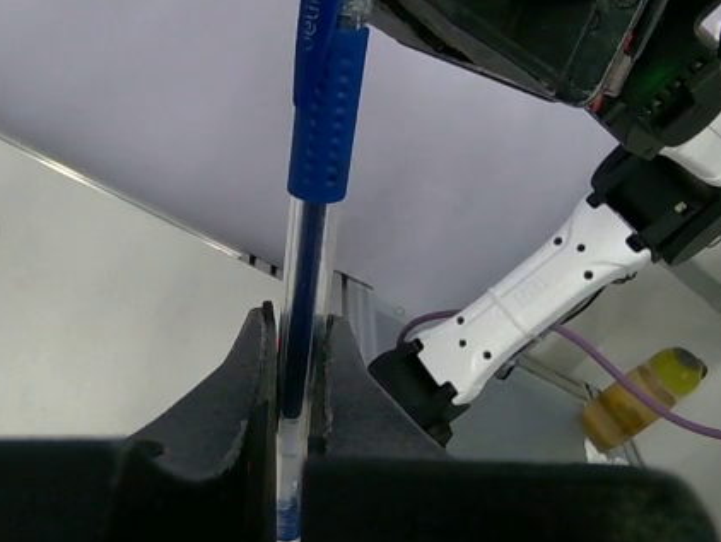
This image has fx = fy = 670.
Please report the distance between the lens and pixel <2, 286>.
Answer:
557 mm.
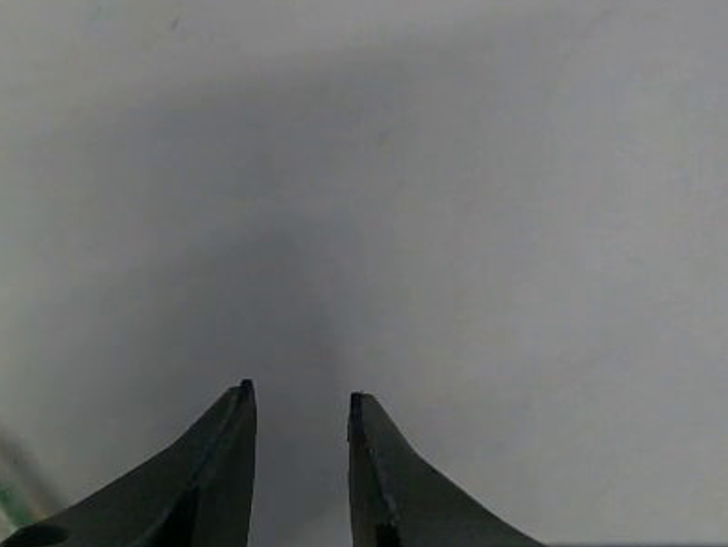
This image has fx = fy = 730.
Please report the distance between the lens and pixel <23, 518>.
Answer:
135 mm.
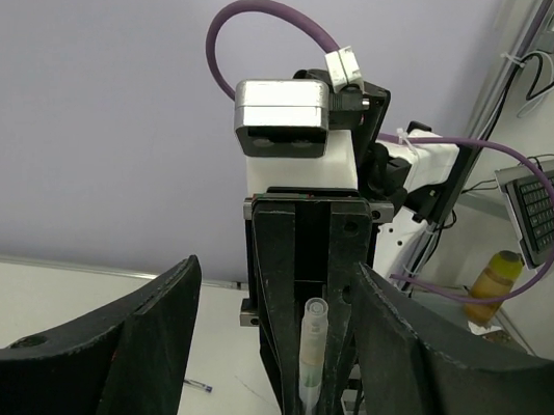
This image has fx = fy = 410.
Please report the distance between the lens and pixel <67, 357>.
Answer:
63 mm.
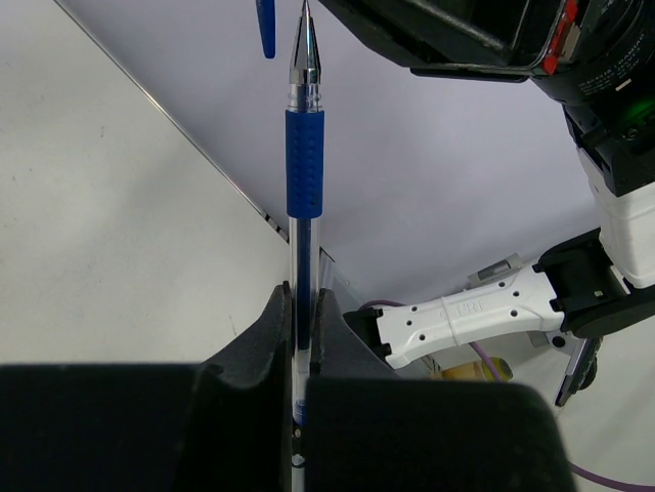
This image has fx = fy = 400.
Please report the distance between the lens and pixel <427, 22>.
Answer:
109 mm.
